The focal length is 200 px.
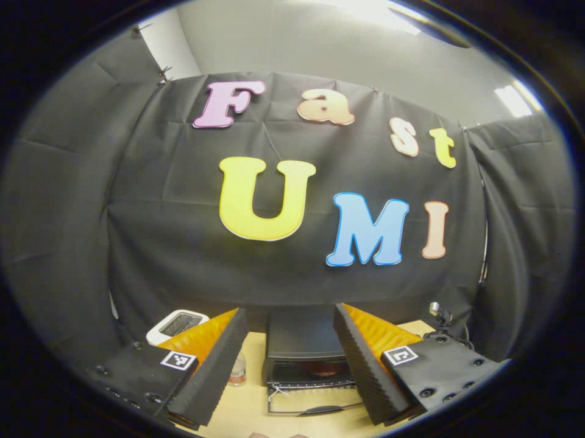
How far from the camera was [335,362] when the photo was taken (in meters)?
0.344

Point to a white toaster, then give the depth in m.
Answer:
[175,324], 0.411 m

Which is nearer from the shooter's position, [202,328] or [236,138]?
[202,328]

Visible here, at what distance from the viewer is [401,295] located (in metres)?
0.746

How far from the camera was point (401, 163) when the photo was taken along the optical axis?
2.509 ft

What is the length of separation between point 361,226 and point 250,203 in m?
0.431

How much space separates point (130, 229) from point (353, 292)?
95.4 cm

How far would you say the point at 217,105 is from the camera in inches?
26.86

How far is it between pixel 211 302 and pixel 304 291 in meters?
0.362

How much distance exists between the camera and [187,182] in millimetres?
646

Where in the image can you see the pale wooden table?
(247, 407)

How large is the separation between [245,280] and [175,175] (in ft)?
1.730

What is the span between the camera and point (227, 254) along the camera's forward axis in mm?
652

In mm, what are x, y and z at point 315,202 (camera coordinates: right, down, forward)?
(87, -68, 712)

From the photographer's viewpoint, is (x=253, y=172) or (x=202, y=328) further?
(x=253, y=172)

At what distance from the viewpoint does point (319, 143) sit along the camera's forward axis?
72.4cm

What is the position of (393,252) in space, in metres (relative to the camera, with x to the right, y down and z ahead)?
(0.433, 0.161, 0.740)

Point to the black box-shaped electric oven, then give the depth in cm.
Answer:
(300,340), 41.5 cm

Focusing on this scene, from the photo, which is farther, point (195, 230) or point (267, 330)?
point (195, 230)

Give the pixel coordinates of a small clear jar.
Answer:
(237, 371)

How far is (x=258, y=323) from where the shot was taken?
0.660 metres
